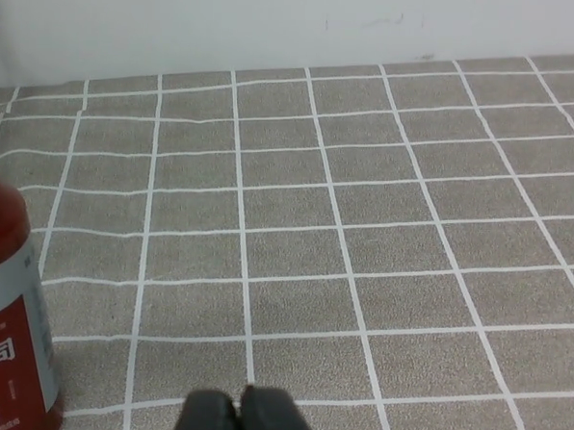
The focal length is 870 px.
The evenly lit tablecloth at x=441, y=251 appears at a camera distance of 43.2 centimetres.
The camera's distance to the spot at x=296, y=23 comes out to 58.2 centimetres.
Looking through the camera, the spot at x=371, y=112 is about 54.8 centimetres away.
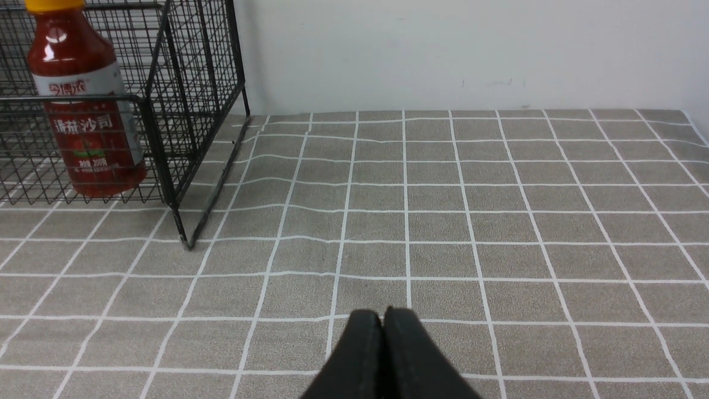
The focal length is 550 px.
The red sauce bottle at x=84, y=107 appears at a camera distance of 36.3 centimetres.
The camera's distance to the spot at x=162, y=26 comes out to 36.7 centimetres.
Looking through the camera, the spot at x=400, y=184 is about 47.8 centimetres away.
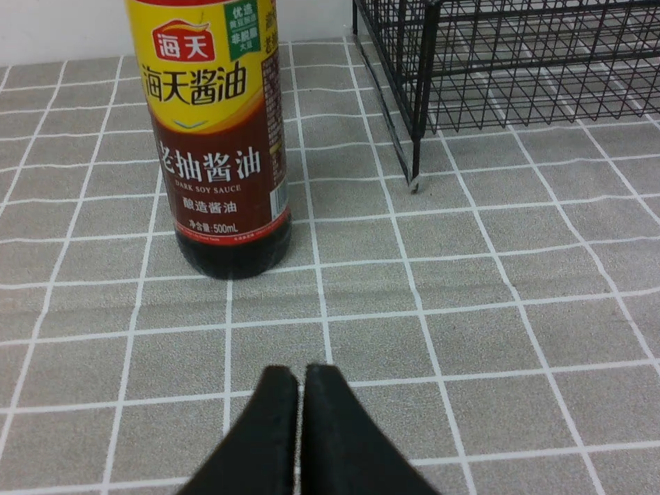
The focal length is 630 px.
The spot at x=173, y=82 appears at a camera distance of 25.9 centimetres.
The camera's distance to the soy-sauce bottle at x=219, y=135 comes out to 27.9 centimetres.
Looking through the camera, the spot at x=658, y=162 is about 42.9 centimetres away.
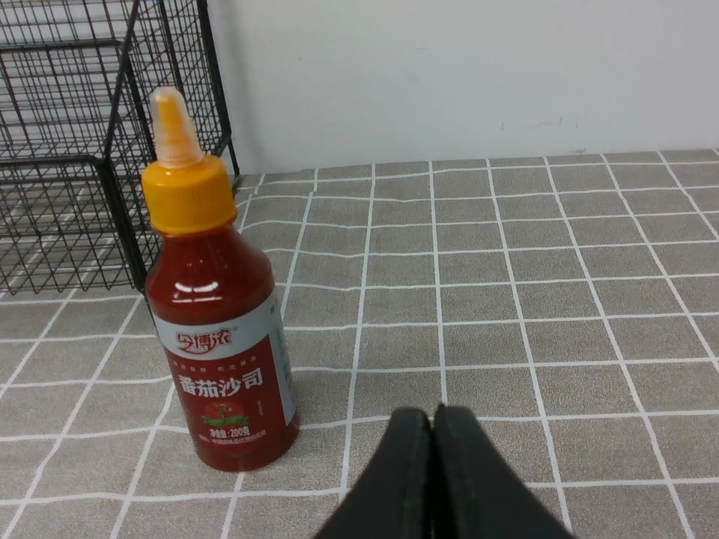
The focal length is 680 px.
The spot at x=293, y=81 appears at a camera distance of 56.1 centimetres.
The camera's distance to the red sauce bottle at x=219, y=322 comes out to 28.2 centimetres.
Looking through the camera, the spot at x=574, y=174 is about 55.4 centimetres away.
